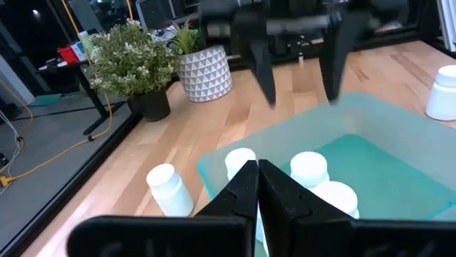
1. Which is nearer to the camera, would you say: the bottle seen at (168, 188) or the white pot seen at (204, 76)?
The bottle.
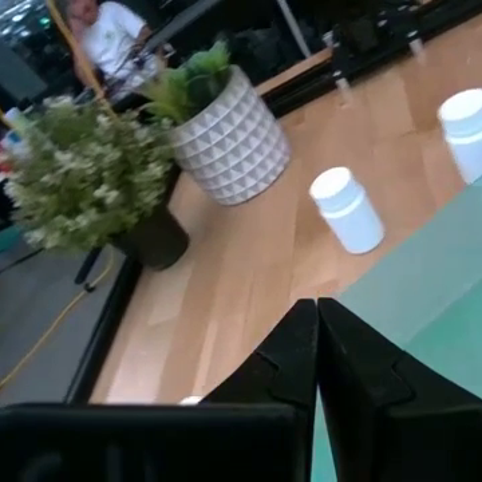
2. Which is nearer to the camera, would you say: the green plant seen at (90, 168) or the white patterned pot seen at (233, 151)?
The green plant.
